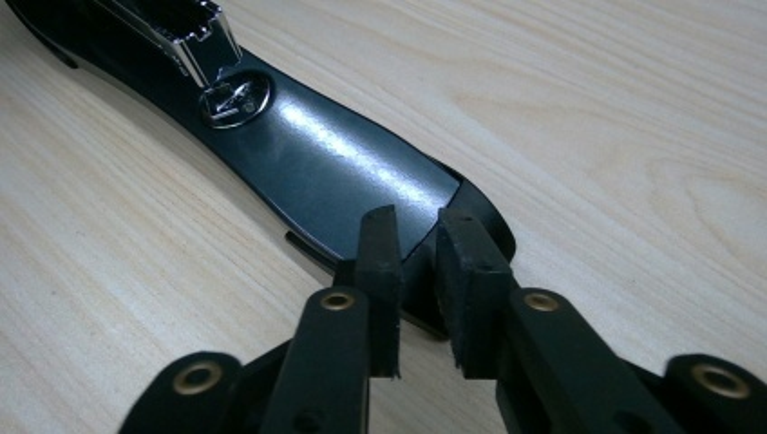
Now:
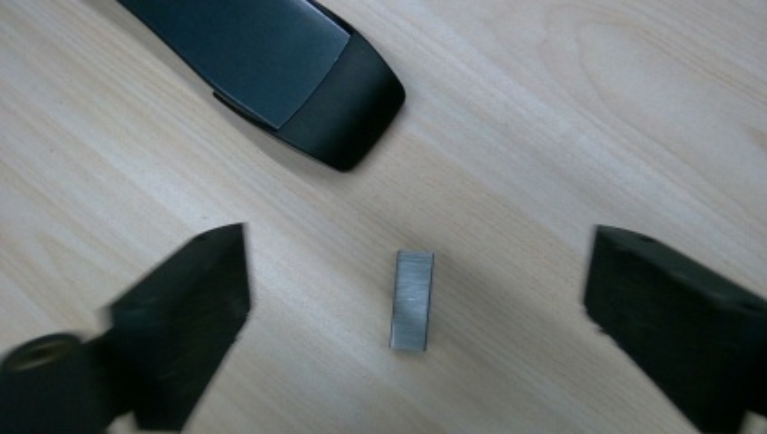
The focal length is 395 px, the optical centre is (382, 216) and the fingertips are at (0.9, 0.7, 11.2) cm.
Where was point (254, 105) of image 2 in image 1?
[340, 249]
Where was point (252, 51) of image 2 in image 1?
[344, 191]
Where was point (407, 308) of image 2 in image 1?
out of view
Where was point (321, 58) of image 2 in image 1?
[427, 205]
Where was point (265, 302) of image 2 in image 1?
out of view
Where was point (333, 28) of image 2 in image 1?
[440, 174]
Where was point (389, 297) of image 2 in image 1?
out of view
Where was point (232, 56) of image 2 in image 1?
[320, 194]
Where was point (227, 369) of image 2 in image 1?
out of view
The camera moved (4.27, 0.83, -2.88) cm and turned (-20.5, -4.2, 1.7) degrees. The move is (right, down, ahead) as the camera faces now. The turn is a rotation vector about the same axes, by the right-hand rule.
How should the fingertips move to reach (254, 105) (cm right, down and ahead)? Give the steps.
In image 1: (340, 249)
Lens distortion: small
With the camera's turn undone = (340, 249) rotated by (20.5, 4.2, -1.7) degrees = (367, 106)
Disparity in x = 367 - 254 = 113 px
Pixels from centre = 367 - 382 = -15 px
Depth = (focal length * move right - pixels from centre * move ahead) / disparity = (395 * 4.27 - (-15) * (-2.88)) / 113 = (1686.65 - 43.2) / 113 = 1643.45 / 113 = 14.5 cm
Right of the camera = (x - centre x) * depth / focal length = (254 - 382) * 14.5 / 395 = -4.7 cm
Down from the camera = (y - centre y) * depth / focal length = (105 - 216) * 14.5 / 395 = -4.1 cm
From the fingertips = (right, down, depth) - fingertips = (-4.7, -4.1, 14.5) - (0.9, 0.7, 11.2) = (-5.6, -4.8, 3.3) cm
Would closing now pinch that exact spot? no
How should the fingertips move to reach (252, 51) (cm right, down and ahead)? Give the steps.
In image 1: (344, 191)
Lens distortion: small
With the camera's turn undone = (344, 191) rotated by (20.5, 4.2, -1.7) degrees = (368, 40)
Disparity in x = 368 - 252 = 116 px
Pixels from centre = 368 - 382 = -14 px
Depth = (focal length * move right - pixels from centre * move ahead) / disparity = (395 * 4.27 - (-14) * (-2.88)) / 116 = (1686.65 - 40.32) / 116 = 1646.33 / 116 = 14.2 cm
Right of the camera = (x - centre x) * depth / focal length = (252 - 382) * 14.2 / 395 = -4.7 cm
Down from the camera = (y - centre y) * depth / focal length = (51 - 216) * 14.2 / 395 = -5.9 cm
From the fingertips = (right, down, depth) - fingertips = (-4.7, -5.9, 14.2) - (0.9, 0.7, 11.2) = (-5.6, -6.6, 3.0) cm
Would closing now pinch that exact spot? no
